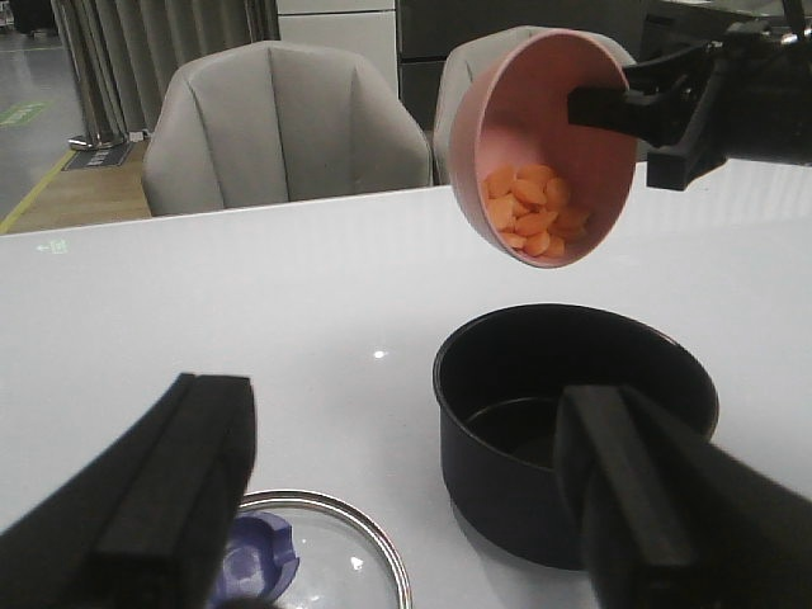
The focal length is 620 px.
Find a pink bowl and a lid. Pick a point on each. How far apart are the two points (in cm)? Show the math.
Pink bowl: pixel (511, 121), depth ≈ 39.1 cm
Lid: pixel (339, 558), depth ≈ 38.5 cm
Difference across the image ≈ 29.1 cm
Depth difference = 39.1 - 38.5 = 0.6 cm
Distance = sqrt(difference across the image^2 + depth difference^2) = sqrt(29.1^2 + 0.6^2) = 29.1 cm
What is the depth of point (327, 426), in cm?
48.8
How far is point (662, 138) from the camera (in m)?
0.34
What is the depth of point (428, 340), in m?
0.58
